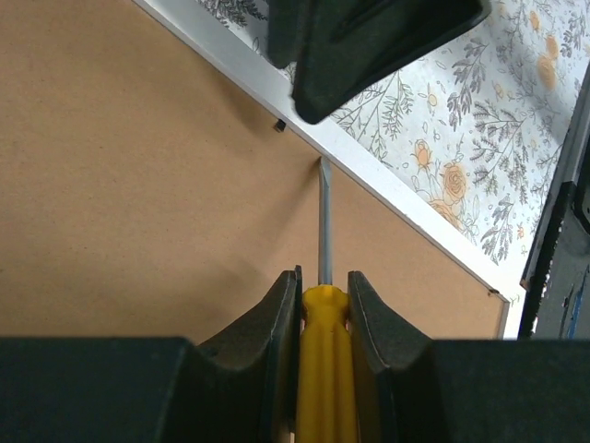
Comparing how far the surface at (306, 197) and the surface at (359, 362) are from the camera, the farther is the surface at (306, 197).
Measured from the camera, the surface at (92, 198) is 6.0 inches away.
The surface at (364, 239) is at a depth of 8.5 inches.
